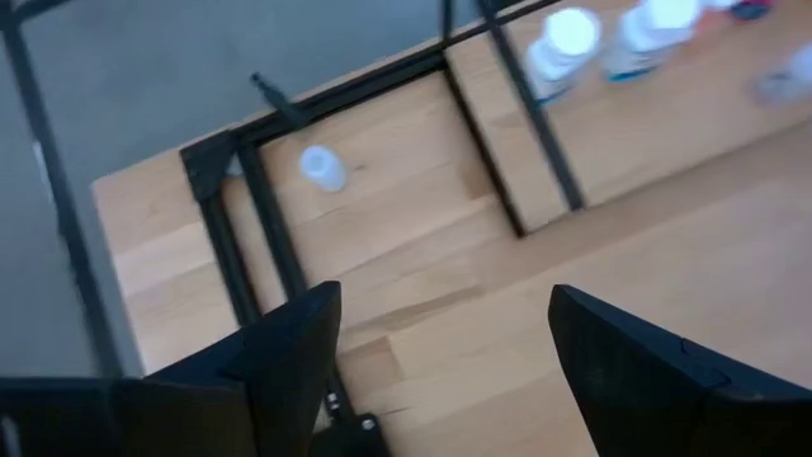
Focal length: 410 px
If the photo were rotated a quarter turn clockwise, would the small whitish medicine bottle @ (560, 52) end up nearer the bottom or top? bottom
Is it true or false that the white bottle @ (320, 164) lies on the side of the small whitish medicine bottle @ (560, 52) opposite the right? true
